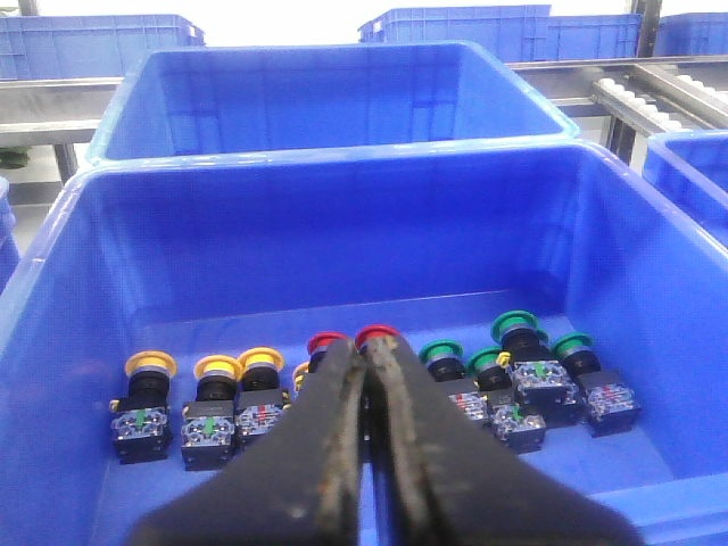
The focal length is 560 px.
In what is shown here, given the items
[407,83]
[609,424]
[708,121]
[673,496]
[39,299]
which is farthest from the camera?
[708,121]

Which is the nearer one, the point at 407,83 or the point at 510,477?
the point at 510,477

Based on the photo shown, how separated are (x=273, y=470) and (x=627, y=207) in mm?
419

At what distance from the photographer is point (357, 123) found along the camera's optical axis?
2.419ft

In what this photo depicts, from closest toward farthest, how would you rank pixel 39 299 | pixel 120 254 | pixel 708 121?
pixel 39 299 < pixel 120 254 < pixel 708 121

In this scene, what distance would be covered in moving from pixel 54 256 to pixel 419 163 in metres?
0.270

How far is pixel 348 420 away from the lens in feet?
0.274

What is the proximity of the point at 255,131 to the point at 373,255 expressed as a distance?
30.9 cm

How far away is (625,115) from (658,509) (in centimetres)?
97.8

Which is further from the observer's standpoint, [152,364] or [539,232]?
[539,232]

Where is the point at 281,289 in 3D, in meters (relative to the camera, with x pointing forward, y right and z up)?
(0.509, -0.076, -0.036)

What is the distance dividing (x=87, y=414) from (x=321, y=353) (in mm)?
159

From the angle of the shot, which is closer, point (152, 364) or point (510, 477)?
point (510, 477)

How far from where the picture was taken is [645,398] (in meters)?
0.419

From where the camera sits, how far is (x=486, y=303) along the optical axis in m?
0.543

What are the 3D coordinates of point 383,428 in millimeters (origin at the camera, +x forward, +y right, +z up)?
(91, 3, -29)

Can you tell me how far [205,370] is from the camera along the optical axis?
433 millimetres

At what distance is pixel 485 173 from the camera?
475mm

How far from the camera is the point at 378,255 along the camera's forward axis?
0.505 meters

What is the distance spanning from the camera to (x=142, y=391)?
0.413 m

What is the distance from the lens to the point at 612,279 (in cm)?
44.8

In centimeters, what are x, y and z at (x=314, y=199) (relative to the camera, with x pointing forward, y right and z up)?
(46.1, -4.1, 4.1)

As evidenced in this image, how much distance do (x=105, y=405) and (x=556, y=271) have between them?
0.397 m
